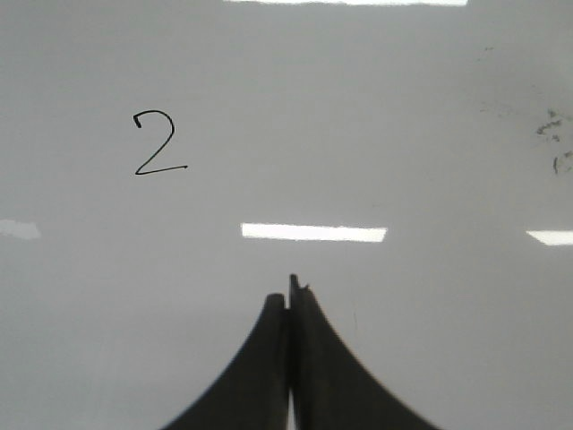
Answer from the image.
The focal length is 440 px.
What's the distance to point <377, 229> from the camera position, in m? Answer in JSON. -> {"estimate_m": 0.369}
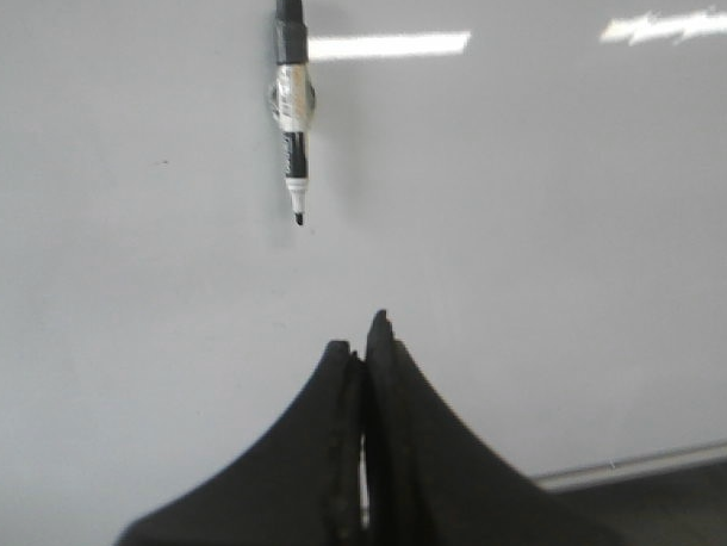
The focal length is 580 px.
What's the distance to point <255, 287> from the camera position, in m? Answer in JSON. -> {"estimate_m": 0.405}
